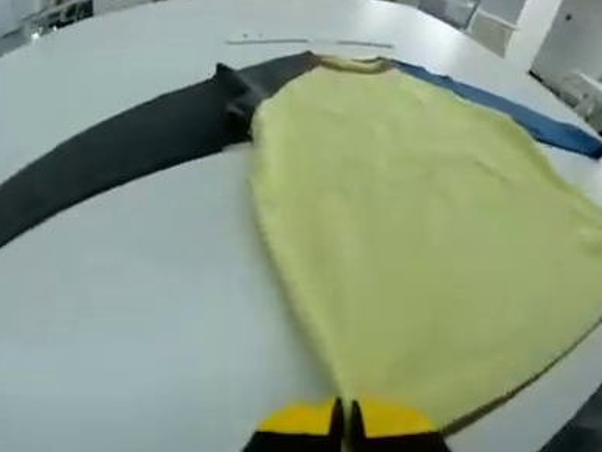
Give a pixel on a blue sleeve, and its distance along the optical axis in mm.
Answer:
(553, 131), 403 mm

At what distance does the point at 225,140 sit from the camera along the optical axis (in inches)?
10.50

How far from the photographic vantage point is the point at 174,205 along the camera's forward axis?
0.214 meters

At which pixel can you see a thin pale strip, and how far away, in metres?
(298, 41), 0.482 metres

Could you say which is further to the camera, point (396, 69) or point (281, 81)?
point (396, 69)

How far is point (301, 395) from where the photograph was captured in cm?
14.0

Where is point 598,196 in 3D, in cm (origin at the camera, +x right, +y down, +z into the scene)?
(39.4, -5.6, 30.4)

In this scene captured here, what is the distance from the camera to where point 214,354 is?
0.150 meters

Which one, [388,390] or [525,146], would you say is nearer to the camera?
[388,390]

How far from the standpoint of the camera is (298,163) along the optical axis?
247mm

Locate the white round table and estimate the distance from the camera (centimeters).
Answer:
(67, 348), 13.9 centimeters

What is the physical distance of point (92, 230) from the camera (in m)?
0.194

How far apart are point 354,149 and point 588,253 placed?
0.806 ft

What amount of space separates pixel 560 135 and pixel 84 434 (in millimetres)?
656

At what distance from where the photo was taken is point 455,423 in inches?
5.10

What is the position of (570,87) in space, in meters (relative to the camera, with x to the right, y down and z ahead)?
(2.413, -1.410, 2.079)

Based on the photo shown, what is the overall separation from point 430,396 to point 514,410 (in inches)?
2.49

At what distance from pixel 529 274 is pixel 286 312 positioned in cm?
18.1

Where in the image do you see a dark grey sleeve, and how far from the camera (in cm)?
(96, 162), 24.1 cm

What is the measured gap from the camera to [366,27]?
0.616 m

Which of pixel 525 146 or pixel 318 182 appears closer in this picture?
pixel 318 182
